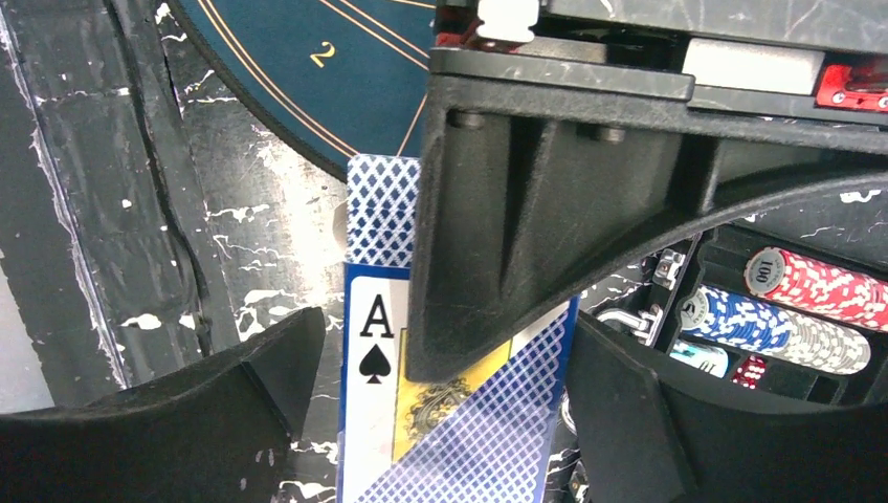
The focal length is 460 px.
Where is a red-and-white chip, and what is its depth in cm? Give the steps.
Position in the image: (794, 280)
Edge pixels: (812, 313), (827, 265)
Size in pixels = sqrt((827 - 812)^2 + (313 - 265)^2) = 50 px
True size ≈ 3.8 cm
Distance from the camera = focal length * true size / size in pixels = 460 * 3.8 / 50 = 35.0 cm
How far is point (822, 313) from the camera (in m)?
0.353
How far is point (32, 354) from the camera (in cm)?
34.2
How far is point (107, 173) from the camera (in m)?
0.320
